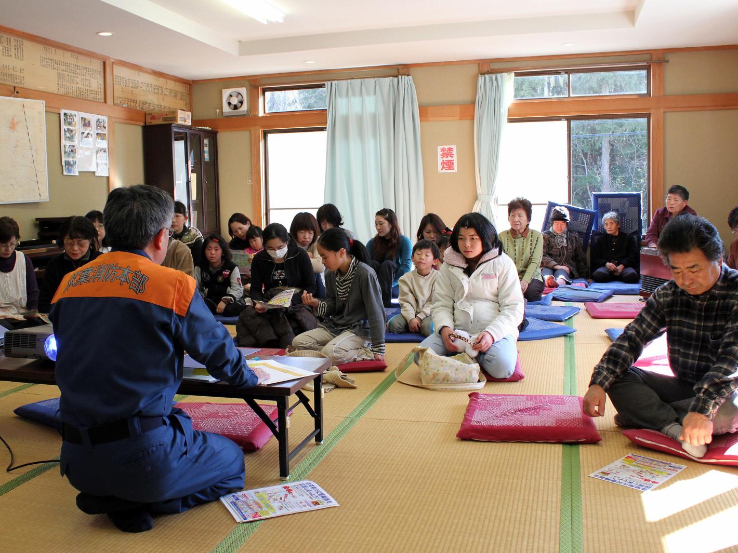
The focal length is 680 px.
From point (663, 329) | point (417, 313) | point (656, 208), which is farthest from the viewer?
point (656, 208)

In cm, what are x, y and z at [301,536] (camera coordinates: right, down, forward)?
(-20, 77, 203)

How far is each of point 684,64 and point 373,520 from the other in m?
7.25

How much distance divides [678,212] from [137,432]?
6.32 meters

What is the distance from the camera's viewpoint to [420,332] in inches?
190

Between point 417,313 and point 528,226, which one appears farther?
point 528,226

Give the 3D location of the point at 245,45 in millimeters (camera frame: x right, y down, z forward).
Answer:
(-1373, -2556, 7578)

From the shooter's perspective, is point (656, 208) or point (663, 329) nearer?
point (663, 329)

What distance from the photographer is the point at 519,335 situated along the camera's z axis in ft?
15.3

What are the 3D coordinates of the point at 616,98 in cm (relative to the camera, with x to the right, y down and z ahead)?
(283, -204, 785)

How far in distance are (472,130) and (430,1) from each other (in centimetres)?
220

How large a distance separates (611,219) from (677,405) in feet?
16.0

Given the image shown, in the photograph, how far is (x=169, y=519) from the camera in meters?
2.16

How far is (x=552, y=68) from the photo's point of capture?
7.94 metres

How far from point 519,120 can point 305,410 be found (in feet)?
19.4

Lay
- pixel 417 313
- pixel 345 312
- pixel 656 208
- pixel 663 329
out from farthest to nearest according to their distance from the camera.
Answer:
pixel 656 208 > pixel 417 313 > pixel 345 312 > pixel 663 329

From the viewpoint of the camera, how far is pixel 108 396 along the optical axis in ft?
6.47

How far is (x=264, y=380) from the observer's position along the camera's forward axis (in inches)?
94.5

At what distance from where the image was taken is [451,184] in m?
8.38

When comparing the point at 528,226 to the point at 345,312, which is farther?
the point at 528,226

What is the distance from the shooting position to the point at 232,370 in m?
2.21

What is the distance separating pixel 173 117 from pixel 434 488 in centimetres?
663

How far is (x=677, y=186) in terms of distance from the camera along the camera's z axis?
6882mm
